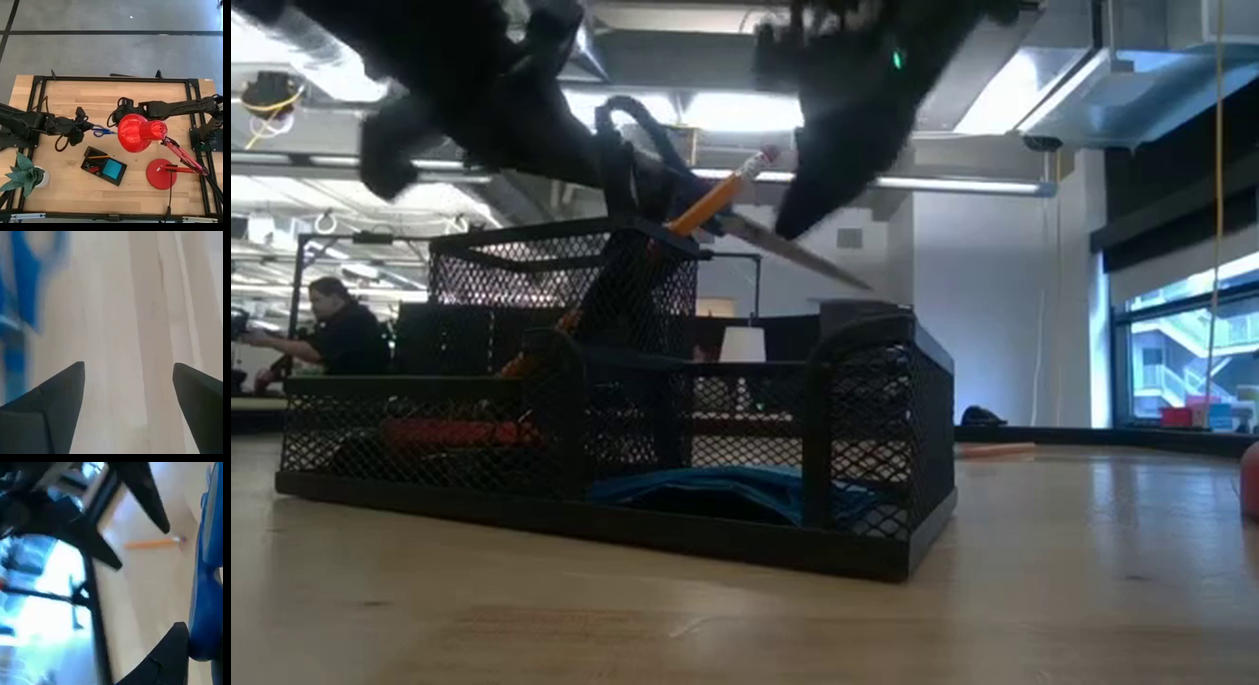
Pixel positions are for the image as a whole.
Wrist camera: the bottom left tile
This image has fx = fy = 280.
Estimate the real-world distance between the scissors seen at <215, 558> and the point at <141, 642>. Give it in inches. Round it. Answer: 15in
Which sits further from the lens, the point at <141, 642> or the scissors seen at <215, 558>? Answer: The point at <141, 642>
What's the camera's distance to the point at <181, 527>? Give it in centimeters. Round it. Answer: 41cm
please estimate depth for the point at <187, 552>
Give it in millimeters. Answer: 383mm
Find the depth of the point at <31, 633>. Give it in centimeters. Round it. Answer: 413cm
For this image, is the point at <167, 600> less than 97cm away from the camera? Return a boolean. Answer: True
